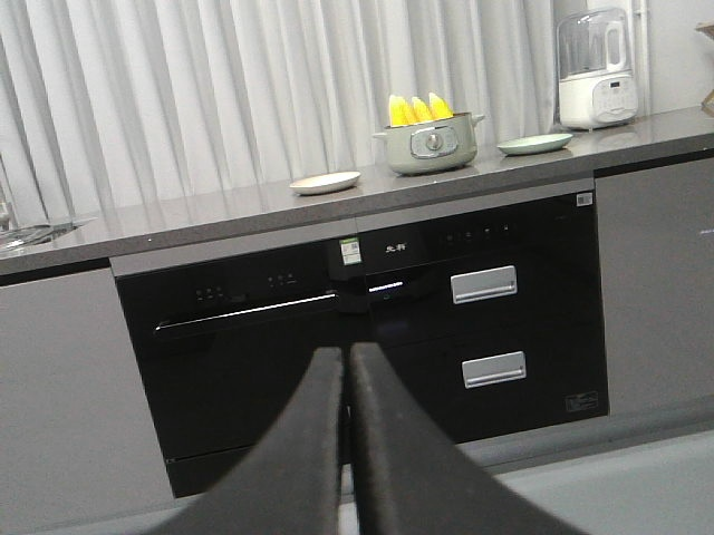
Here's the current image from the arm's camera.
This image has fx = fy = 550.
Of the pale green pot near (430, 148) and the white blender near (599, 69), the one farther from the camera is the white blender.
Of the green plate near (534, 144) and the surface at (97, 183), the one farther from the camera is the surface at (97, 183).
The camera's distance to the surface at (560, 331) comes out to 1.4 metres.
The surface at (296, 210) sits 1.3 metres from the camera.
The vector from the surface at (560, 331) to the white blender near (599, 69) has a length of 0.9 metres.
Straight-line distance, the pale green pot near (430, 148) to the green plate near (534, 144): 0.4 metres.
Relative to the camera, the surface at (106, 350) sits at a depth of 1.4 metres.
